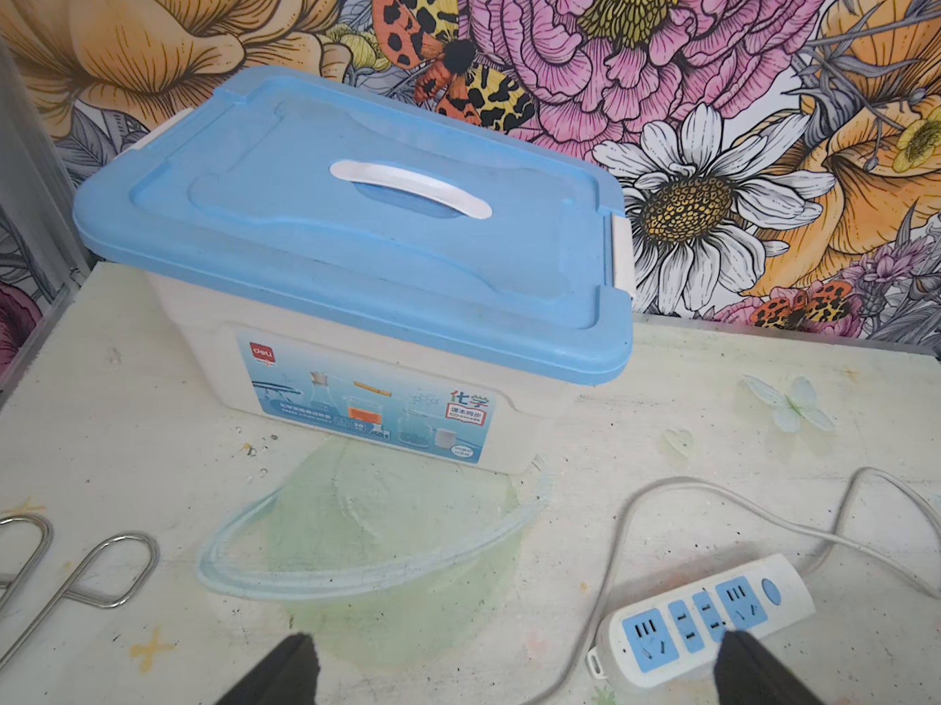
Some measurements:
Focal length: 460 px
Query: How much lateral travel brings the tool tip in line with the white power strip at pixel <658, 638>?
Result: From here, 99 millimetres right.
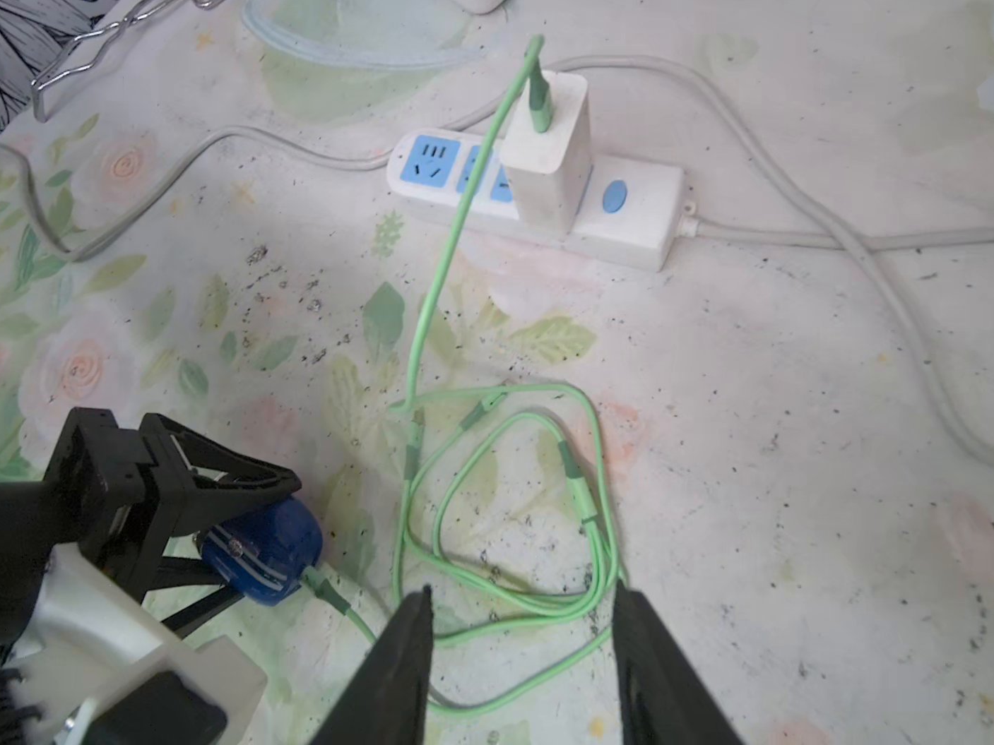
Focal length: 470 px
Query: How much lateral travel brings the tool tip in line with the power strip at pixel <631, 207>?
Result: From here, 60 millimetres right.
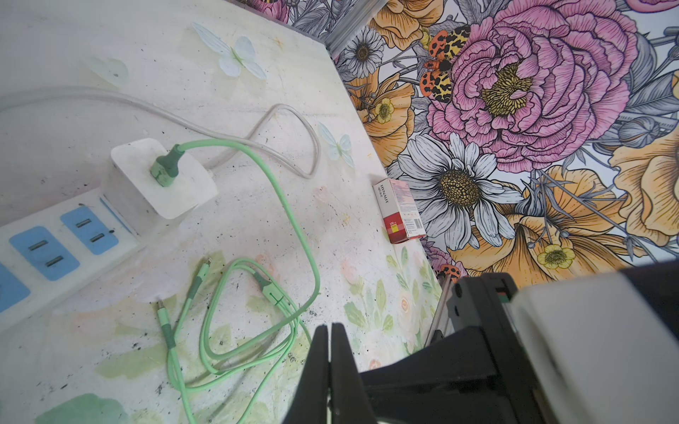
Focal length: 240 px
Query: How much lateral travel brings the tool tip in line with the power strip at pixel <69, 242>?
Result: From here, 176 millimetres left.
